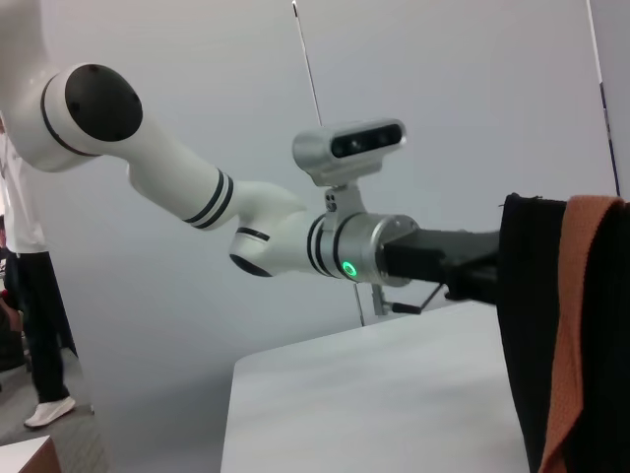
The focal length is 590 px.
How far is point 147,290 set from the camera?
823mm

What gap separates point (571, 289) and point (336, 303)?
0.598m

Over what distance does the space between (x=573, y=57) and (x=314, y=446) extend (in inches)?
25.94

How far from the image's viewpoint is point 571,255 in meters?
0.272

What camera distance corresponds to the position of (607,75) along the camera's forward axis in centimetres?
86.1

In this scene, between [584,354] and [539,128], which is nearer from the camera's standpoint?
[584,354]

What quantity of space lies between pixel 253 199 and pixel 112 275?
325 millimetres

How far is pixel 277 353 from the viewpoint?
0.840 meters

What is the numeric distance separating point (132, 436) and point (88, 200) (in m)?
0.334

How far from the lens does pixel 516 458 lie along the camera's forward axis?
1.485 ft

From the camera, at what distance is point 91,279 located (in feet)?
2.663

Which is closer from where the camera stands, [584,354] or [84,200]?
[584,354]

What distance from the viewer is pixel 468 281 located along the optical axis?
441 mm

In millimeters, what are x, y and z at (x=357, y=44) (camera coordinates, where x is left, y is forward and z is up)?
(-49, 816, 264)

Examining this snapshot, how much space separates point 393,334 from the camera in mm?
817

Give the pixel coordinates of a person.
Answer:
(25, 296)

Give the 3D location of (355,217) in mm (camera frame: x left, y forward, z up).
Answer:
(-30, 531, 19)

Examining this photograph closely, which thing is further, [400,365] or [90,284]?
[90,284]
